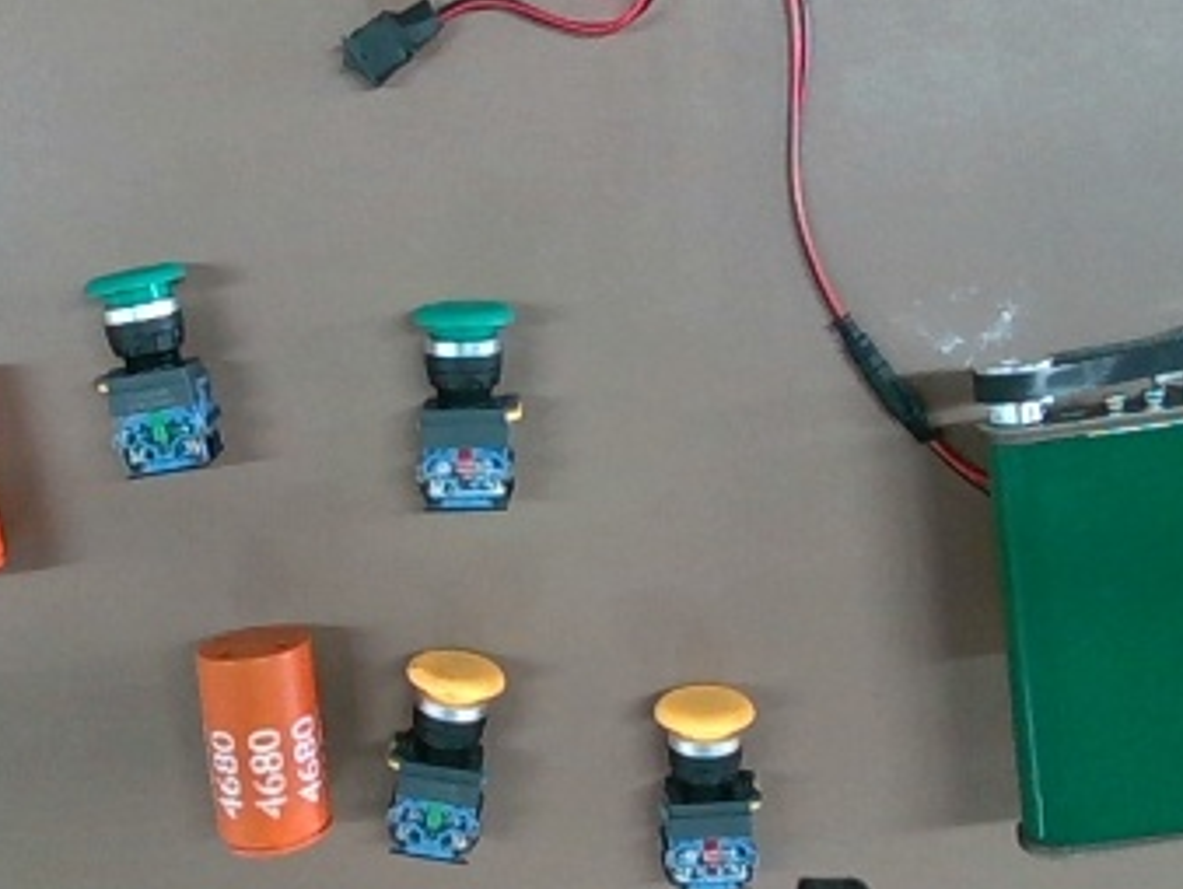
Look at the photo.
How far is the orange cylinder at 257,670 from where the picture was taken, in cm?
51.6 cm
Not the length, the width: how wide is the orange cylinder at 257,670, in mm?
43 mm
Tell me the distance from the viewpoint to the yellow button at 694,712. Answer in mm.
530 mm
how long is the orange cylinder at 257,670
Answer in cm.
8.7 cm
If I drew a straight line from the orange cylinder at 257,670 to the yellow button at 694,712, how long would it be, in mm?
170 mm
